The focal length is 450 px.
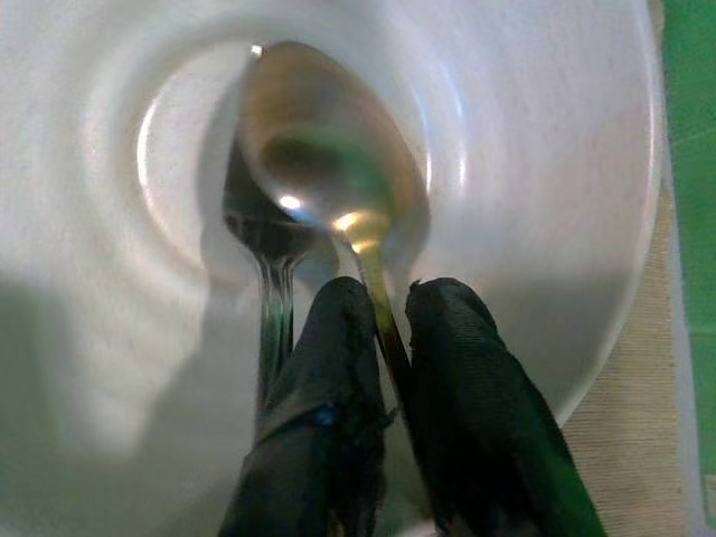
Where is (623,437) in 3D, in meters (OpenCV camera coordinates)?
(0.098, 0.064, 0.167)

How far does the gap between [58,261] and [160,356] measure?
0.104 ft

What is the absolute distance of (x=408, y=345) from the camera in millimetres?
90

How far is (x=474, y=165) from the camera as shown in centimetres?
12.8

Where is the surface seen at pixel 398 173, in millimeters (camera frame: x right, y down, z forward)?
(10, -24, 118)

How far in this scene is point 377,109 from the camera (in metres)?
0.122

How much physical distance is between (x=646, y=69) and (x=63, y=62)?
0.132 m

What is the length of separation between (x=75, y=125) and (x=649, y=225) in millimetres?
137

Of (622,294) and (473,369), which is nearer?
(473,369)

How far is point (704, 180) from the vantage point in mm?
185

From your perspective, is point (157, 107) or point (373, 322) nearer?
point (373, 322)

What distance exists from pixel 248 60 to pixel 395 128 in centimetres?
4.2

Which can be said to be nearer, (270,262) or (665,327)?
(270,262)

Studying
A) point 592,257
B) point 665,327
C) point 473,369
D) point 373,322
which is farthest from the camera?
point 665,327

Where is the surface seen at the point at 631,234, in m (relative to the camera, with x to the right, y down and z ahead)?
(0.065, -0.007, 0.107)

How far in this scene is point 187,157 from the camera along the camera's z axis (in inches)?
4.44

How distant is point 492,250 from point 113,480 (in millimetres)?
107

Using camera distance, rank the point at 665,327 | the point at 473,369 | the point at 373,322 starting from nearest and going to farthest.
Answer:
the point at 473,369 < the point at 373,322 < the point at 665,327

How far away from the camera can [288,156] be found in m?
0.105

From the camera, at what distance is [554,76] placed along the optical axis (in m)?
0.116

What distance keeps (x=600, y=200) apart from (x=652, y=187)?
1.1 centimetres

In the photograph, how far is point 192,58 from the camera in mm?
111

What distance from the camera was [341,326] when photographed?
0.078 metres
